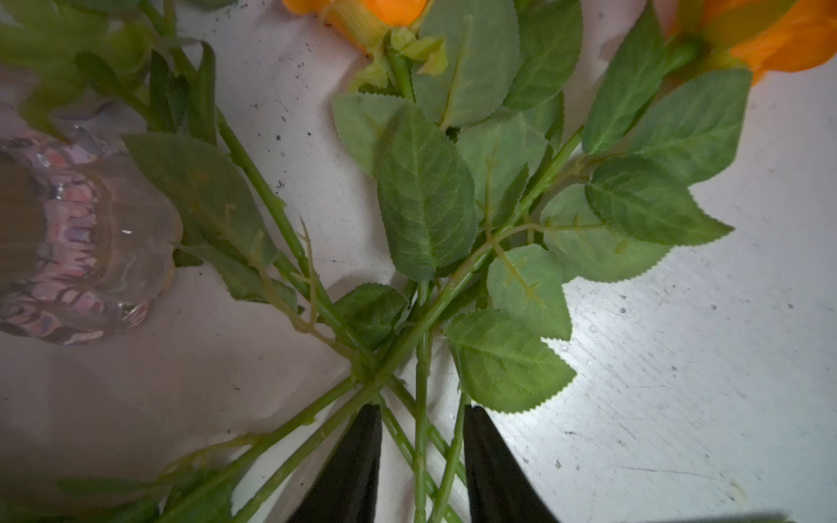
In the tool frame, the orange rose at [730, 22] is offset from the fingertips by 113 millimetres to the right, 111 millimetres up and 68 millimetres forward.
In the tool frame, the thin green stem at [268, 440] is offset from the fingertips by 68 millimetres to the left, 41 millimetres down and 21 millimetres forward.
